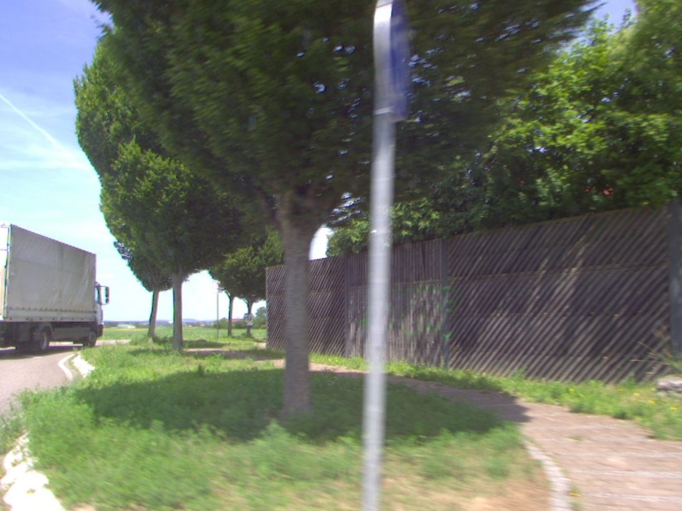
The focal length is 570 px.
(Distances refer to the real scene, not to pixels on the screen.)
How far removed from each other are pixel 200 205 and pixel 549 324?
26.0ft

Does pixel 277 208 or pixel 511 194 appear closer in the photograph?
pixel 277 208

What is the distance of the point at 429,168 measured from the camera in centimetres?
610

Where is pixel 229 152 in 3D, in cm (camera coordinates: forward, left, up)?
(554, 104, 93)

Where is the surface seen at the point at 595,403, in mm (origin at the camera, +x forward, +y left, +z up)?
(7759, -3544, -1973)

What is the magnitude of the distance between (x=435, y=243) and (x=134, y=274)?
13031 millimetres

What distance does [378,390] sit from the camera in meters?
8.96

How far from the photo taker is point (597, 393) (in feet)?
29.7

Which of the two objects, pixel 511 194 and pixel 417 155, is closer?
pixel 417 155

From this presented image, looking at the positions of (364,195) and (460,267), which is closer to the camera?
(364,195)

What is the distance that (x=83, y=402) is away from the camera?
633 cm

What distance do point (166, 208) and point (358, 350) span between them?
20.4ft

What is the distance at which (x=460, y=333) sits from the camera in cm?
1252

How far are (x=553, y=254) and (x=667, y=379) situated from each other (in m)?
3.12

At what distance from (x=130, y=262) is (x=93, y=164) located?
28.5ft

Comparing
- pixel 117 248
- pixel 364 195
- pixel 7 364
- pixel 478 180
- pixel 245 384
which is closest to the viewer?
pixel 364 195

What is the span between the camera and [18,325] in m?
16.6

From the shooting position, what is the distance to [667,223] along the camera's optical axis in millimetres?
9111

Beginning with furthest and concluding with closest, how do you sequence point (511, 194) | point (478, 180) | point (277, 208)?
point (478, 180) → point (511, 194) → point (277, 208)

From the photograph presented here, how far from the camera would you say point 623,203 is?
387 inches

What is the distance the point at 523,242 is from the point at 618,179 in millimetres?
2273

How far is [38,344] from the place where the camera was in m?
17.8

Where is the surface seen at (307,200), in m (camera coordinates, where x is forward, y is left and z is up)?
(5.74, 0.33, 0.52)
